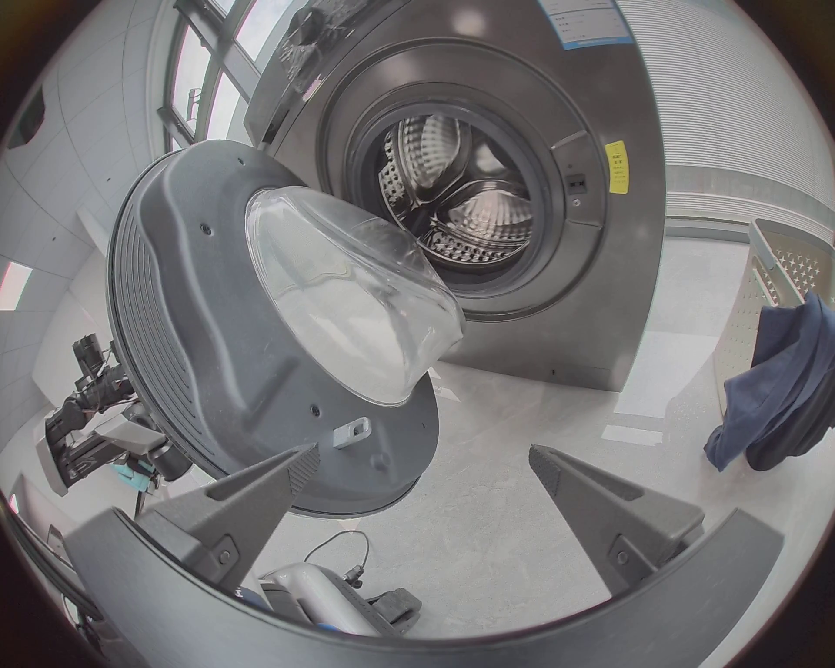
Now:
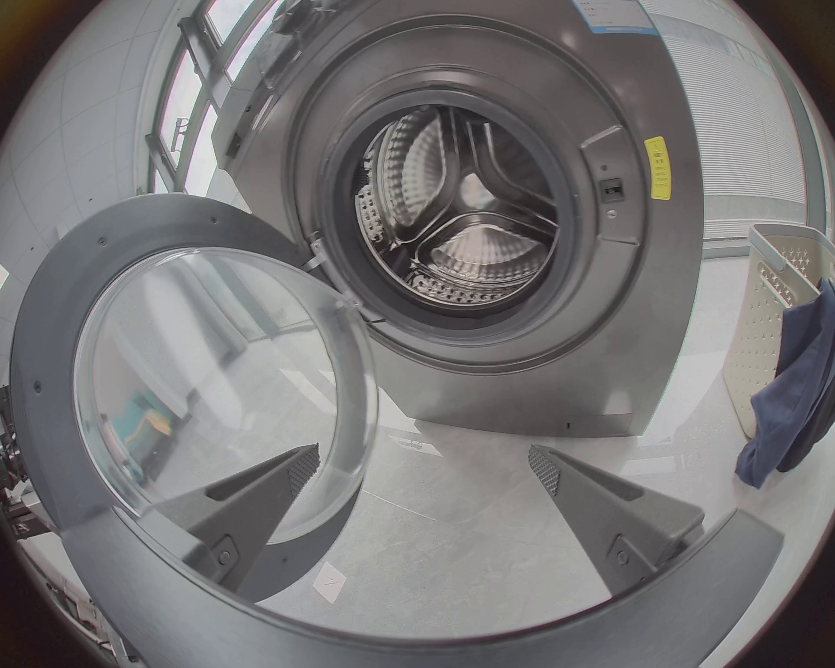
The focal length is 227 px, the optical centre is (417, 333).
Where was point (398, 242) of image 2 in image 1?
[419, 202]
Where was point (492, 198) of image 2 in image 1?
[502, 167]
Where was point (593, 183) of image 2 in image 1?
[561, 177]
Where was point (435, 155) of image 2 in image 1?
[451, 126]
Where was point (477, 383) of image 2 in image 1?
[478, 328]
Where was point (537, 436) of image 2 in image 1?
[529, 380]
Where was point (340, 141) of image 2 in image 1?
[363, 137]
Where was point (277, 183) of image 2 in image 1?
[312, 165]
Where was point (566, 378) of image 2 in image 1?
[548, 329]
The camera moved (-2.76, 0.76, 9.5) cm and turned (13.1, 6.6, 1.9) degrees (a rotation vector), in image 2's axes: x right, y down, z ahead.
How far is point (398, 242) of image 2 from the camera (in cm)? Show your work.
Same point in image 1: (419, 202)
Lens distortion: too large to triangulate
Depth by eye ≈ 57.1 cm
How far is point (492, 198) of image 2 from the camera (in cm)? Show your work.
Same point in image 1: (502, 167)
Lens distortion: too large to triangulate
Depth by eye ≈ 41.3 cm
